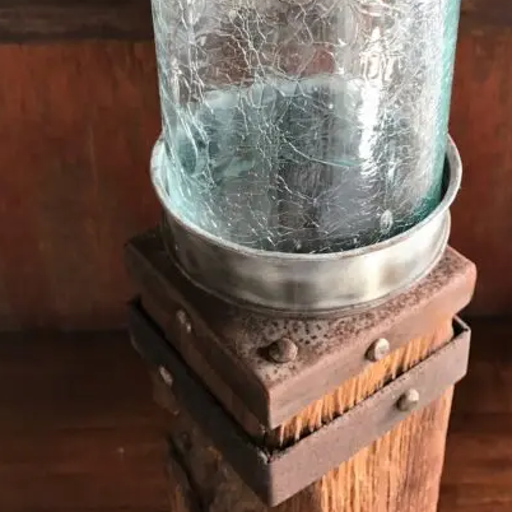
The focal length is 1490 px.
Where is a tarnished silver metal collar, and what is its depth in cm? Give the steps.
Location: (308, 270)
Edges: (176, 260), (443, 250)
Size in pixels = sqrt((443 - 176)^2 + (260 - 250)^2) = 267 px
True size ≈ 10.5 cm
Depth = focal length * true size / size in pixels = 1490 * 10.5 / 267 = 58.6 cm
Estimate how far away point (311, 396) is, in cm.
58.1
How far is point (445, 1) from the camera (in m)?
0.60
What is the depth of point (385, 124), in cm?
62.5
